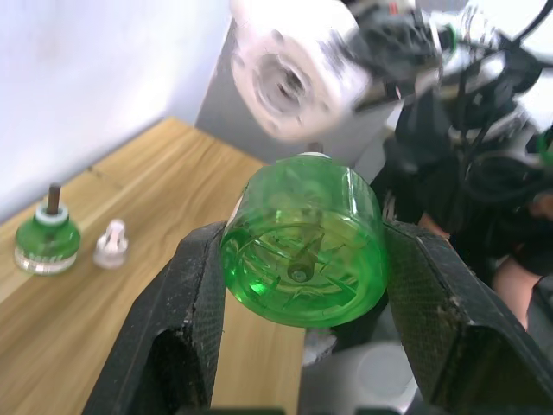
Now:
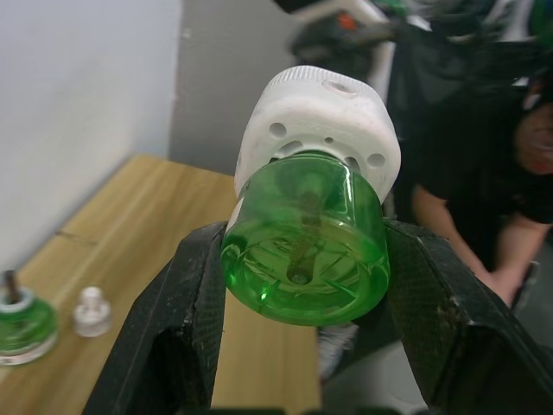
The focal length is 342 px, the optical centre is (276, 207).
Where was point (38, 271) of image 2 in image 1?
[67, 198]
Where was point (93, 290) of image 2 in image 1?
[118, 224]
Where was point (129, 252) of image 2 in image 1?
[150, 201]
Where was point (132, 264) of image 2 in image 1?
[152, 213]
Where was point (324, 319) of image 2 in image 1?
on the gripper
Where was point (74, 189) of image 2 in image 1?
[111, 133]
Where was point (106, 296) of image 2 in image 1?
[126, 235]
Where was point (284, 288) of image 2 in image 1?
moved
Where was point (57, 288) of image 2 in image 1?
[82, 217]
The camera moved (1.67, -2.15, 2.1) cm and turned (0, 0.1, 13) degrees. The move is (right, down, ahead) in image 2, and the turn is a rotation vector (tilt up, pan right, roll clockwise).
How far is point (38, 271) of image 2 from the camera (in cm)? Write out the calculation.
Same point in image 1: (67, 198)
Lens distortion: small
With the camera's turn undone = (67, 198) rotated by (0, -0.1, -13) degrees = (70, 245)
Disparity in x = 70 - 38 = 32 px
Pixels from centre = 70 - 276 = -206 px
Depth = (focal length × move right - pixels from centre × move ahead) / disparity = (342 × 1.67 - (-206) × 2.1) / 32 = (571.14 - (-432.6)) / 32 = 1003.74 / 32 = 31.4 cm
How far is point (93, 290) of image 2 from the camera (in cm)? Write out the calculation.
Same point in image 1: (118, 224)
Lens distortion: small
With the camera's turn undone = (118, 224) rotated by (0, -0.1, -13) degrees = (125, 259)
Disparity in x = 125 - 93 = 32 px
Pixels from centre = 125 - 276 = -151 px
Depth = (focal length × move right - pixels from centre × move ahead) / disparity = (342 × 1.67 - (-151) × 2.1) / 32 = (571.14 - (-317.1)) / 32 = 888.24 / 32 = 27.8 cm
